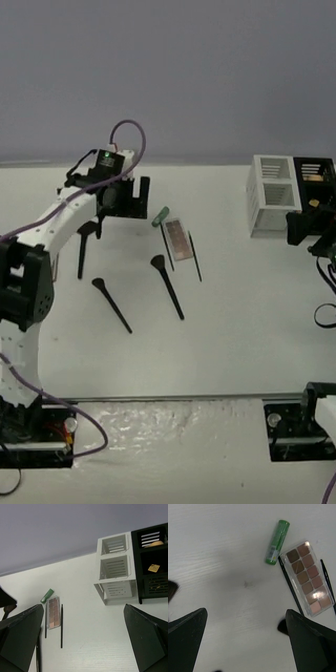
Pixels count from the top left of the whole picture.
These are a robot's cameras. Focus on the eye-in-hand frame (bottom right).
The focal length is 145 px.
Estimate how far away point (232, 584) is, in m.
0.240
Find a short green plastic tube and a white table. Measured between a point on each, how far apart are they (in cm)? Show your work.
Short green plastic tube: at (277, 542), depth ≈ 22.4 cm
White table: at (227, 551), depth ≈ 22.8 cm
Difference in the image plane ≈ 8.0 cm
Depth difference = 22.8 - 22.4 = 0.4 cm
Distance = √(difference in the image plane² + depth difference²) = √(8.0² + 0.4²) = 8.0 cm
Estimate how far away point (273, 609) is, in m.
0.260
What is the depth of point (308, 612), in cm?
27.1
